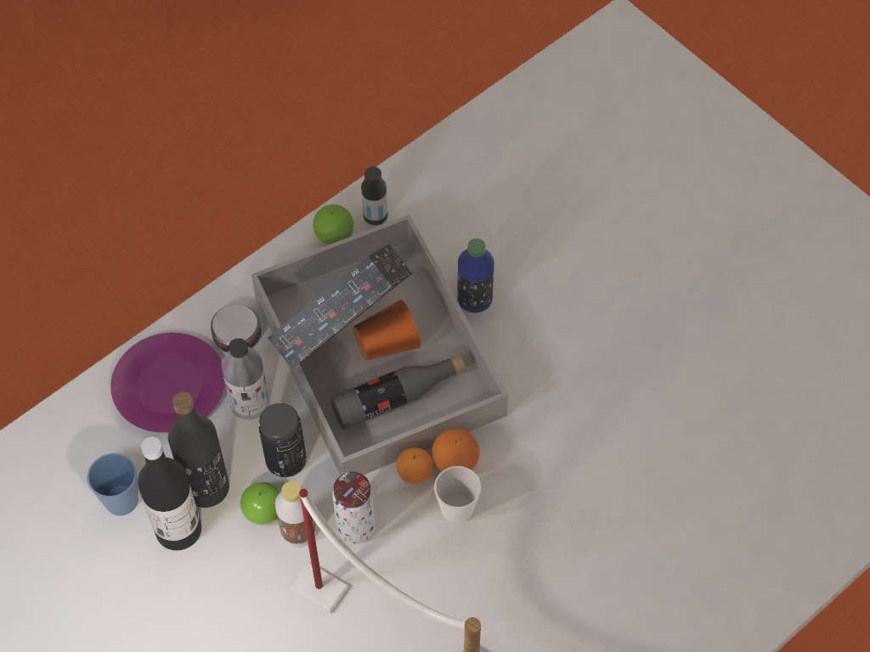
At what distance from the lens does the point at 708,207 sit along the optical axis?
3129mm

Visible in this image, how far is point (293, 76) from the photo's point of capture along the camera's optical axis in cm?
445.7

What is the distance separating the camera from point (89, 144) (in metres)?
4.349

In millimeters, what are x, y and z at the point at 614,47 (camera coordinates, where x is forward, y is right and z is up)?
(3323, 348, 540)

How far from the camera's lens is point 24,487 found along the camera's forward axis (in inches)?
112.13

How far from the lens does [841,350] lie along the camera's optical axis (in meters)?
2.973

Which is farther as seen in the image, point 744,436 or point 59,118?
point 59,118

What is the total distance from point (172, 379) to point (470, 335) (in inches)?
20.38

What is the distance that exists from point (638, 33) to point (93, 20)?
5.900ft

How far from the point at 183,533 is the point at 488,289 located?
673mm

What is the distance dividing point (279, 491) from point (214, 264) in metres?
1.459

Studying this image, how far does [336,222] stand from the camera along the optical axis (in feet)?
9.971

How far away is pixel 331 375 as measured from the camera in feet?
9.679

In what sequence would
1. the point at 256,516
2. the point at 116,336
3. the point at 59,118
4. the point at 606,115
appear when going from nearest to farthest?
the point at 256,516 < the point at 606,115 < the point at 116,336 < the point at 59,118

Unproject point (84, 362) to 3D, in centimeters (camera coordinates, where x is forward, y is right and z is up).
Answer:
(402.4, -82.1, -8.5)

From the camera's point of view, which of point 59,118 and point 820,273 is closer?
point 820,273

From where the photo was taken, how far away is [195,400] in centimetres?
292.6
